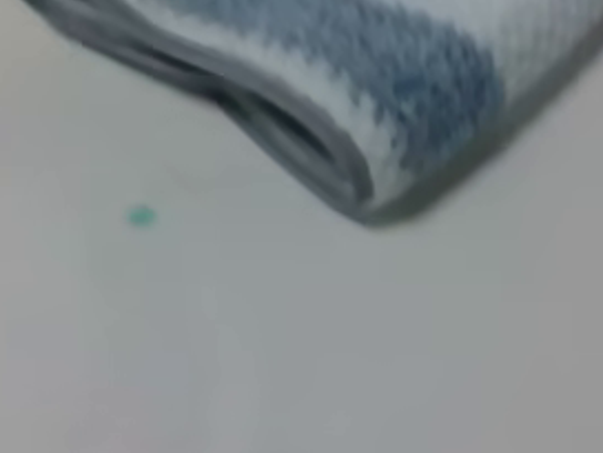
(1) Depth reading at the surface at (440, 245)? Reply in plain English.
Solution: The distance from the camera to the surface at (440, 245) comes out to 418 mm.
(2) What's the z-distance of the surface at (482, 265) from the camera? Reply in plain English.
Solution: The z-distance from the camera to the surface at (482, 265) is 415 mm.
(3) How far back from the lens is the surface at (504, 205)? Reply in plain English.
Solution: Measured from the camera, the surface at (504, 205) is 427 mm away.
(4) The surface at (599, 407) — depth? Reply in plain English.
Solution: Along the camera's viewing axis, the surface at (599, 407) is 391 mm out.
